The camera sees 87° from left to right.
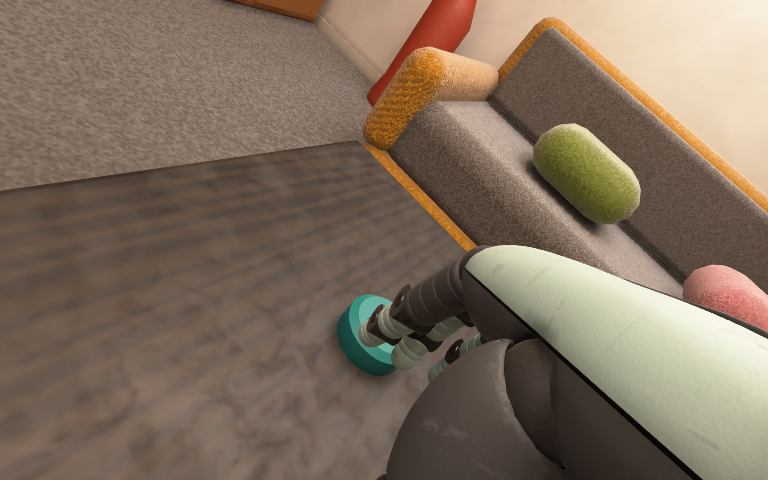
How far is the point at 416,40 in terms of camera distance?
7.278 feet

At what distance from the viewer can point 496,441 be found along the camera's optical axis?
69 millimetres

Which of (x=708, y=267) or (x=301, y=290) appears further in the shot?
(x=708, y=267)

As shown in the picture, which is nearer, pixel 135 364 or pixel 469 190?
pixel 135 364

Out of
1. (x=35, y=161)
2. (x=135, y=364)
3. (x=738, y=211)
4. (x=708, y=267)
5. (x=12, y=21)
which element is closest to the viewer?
(x=135, y=364)

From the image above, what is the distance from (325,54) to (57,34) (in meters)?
1.550

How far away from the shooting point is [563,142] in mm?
1501

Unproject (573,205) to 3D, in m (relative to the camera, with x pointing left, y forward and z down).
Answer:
(-0.756, 1.608, -0.138)

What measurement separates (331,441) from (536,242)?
4.102ft

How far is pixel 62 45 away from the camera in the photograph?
4.096 feet

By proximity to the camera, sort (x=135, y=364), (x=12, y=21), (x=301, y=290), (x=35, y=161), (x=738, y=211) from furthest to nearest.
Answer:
(x=738, y=211)
(x=12, y=21)
(x=35, y=161)
(x=301, y=290)
(x=135, y=364)

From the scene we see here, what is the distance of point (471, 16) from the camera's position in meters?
2.159

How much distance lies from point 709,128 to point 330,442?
2.409 m

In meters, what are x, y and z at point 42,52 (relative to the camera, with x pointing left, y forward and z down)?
(1.001, 1.181, -0.549)

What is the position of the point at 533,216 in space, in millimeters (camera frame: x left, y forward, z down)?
(-539, 1454, -85)

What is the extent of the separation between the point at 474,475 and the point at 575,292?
37 mm

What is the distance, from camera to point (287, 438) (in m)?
0.353

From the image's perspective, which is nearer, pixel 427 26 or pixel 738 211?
pixel 738 211

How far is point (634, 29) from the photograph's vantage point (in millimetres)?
2006

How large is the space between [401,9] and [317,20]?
638 mm

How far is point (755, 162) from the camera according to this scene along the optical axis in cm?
192.8

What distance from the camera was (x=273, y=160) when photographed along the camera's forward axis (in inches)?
24.06

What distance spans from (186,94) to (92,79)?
0.940 ft
